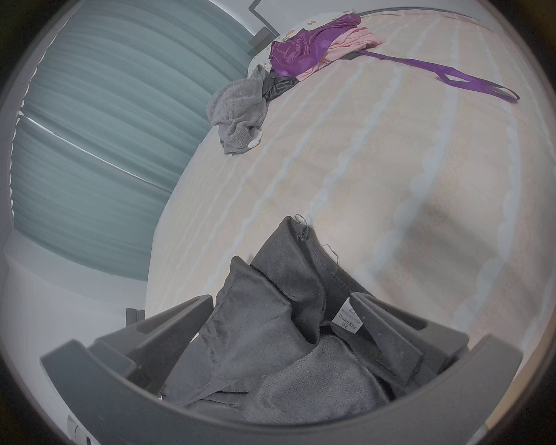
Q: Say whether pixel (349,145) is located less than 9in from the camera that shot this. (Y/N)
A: Y
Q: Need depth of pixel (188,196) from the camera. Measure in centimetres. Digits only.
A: 54.0
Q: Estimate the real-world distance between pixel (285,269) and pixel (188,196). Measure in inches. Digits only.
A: 22.3
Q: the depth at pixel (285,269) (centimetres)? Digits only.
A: 13.2
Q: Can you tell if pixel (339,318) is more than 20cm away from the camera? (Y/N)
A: N
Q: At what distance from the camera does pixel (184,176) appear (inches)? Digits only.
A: 35.2
